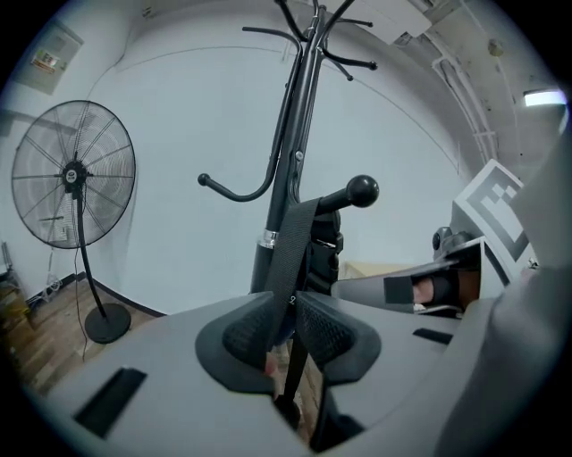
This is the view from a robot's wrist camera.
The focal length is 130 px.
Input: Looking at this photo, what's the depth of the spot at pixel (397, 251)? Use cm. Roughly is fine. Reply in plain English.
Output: 103 cm, roughly.
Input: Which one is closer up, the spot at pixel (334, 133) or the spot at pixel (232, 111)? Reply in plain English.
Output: The nearer one is the spot at pixel (232, 111).
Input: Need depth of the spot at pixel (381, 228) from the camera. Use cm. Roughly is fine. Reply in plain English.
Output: The camera is 95 cm from the spot at pixel (381, 228).
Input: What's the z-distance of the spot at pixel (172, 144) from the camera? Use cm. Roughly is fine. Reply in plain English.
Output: Its depth is about 62 cm.
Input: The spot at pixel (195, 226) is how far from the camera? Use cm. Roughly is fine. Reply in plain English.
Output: 72 cm from the camera.
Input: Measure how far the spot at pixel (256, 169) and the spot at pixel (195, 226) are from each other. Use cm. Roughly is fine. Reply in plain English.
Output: I get 50 cm.
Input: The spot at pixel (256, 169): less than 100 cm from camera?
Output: yes
